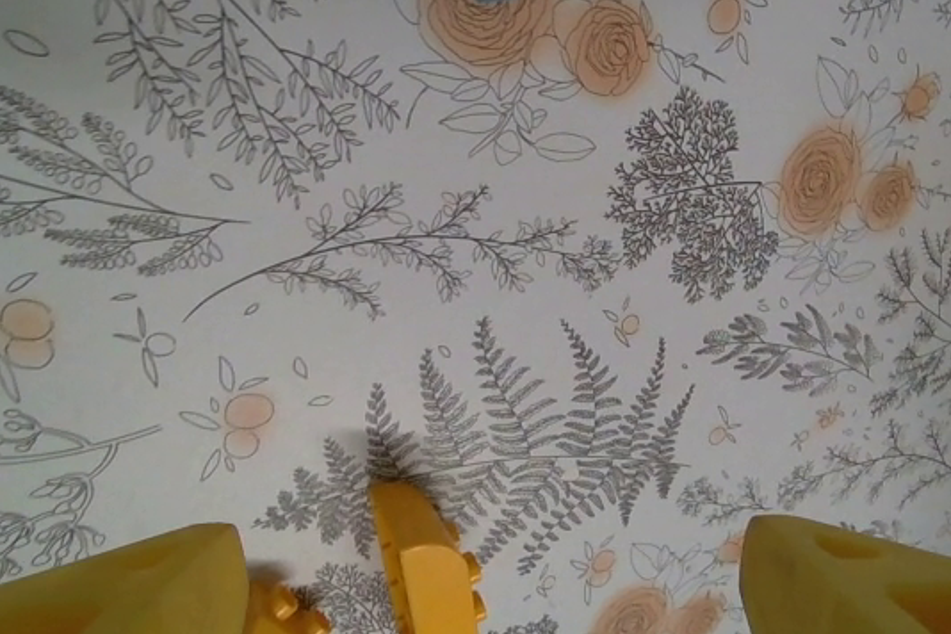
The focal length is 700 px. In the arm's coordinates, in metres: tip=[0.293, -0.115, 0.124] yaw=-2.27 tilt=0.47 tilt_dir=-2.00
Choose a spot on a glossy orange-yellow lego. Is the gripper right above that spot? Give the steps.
Glossy orange-yellow lego: pixel (431, 579)
Where the gripper would land: (309, 308)
Error right in the image ~ 0.019 m
Error up in the image ~ -0.075 m
Image right, in the arm's axes = (cos(yaw), sin(yaw)) = (cos(-2.27), sin(-2.27)) = (-0.644, -0.765)
Image up, in the arm's axes = (-sin(yaw), cos(yaw)) = (0.765, -0.644)
Move = error right * image right + error up * image up = 0.019 * (-0.644, -0.765) + (-0.075) * (0.765, -0.644) = (-0.070, 0.034) m
Goal = tip + move = (0.293, -0.115) + (-0.070, 0.034) = (0.223, -0.081) m
Distance to move = sqrt((-0.070)**2 + 0.034**2) = 0.078 m
Lined up (within 0.02 m)? 0.078 >= 0.02, so no
